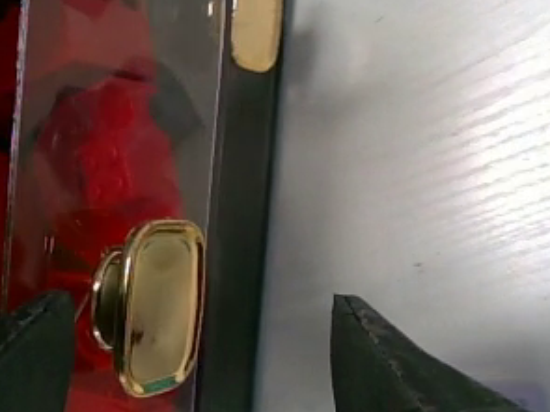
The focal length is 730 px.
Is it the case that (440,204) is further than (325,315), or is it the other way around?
(325,315)

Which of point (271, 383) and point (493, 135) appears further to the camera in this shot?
point (271, 383)

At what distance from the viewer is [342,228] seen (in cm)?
27.1

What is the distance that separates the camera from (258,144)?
272mm

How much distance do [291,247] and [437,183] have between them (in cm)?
6.1

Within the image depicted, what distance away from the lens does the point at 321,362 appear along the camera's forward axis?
0.904ft

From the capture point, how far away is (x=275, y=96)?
10.97 inches

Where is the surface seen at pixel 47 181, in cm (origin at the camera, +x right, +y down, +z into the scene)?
(-5.0, -0.5, 15.7)

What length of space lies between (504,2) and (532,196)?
6.3 centimetres

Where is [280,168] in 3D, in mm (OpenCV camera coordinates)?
(2, -14, 286)

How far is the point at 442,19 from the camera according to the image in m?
0.253

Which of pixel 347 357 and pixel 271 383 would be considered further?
pixel 271 383

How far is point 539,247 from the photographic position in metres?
0.236

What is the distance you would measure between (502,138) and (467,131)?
0.012m

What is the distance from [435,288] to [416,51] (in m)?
0.082

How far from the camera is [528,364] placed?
23.7 centimetres

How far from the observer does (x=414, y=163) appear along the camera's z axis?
25.7 centimetres
